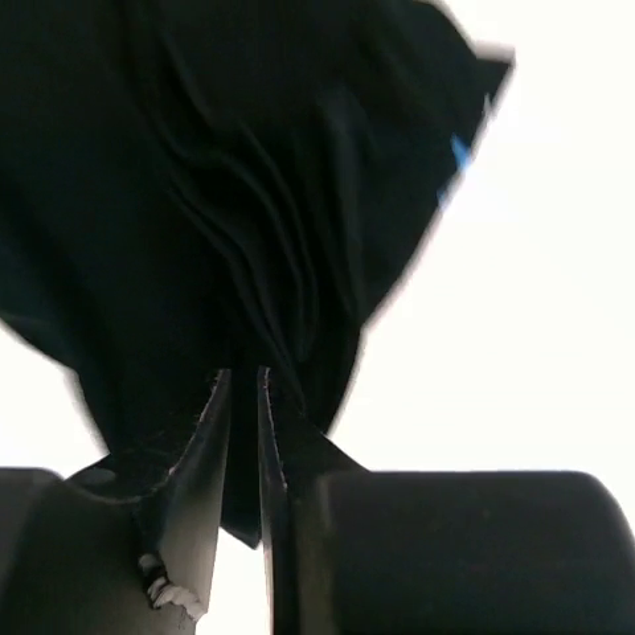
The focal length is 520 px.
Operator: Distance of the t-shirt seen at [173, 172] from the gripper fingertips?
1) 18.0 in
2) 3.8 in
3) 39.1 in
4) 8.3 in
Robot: 2
